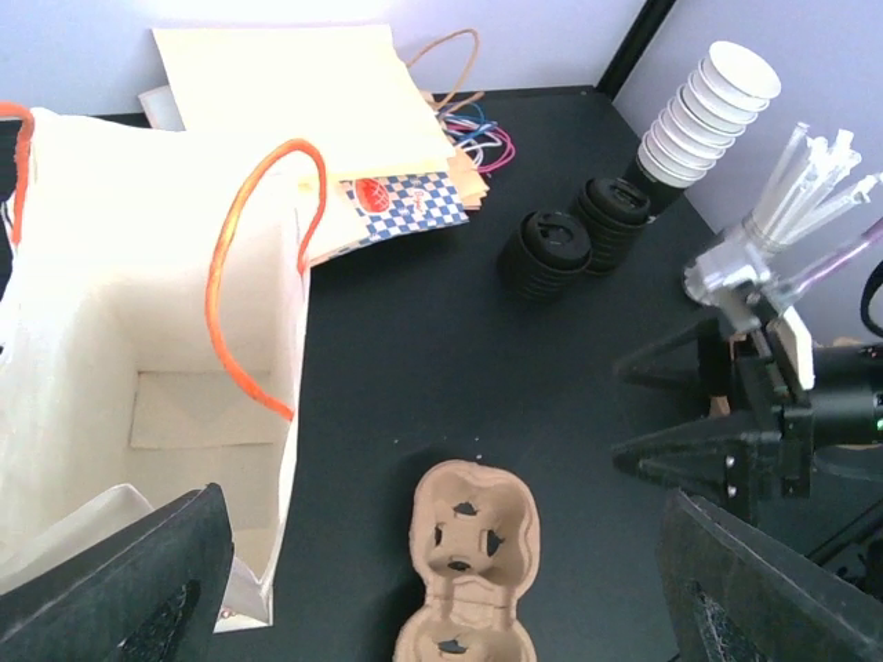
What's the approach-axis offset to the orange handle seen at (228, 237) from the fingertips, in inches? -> approx. 2.4 inches
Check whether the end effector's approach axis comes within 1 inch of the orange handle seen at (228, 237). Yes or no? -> no
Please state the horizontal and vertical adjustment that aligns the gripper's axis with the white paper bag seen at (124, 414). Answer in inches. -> left by 9.7 inches, then down by 6.3 inches
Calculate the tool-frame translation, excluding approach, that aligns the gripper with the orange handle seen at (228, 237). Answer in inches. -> left by 2.2 inches, then up by 1.3 inches
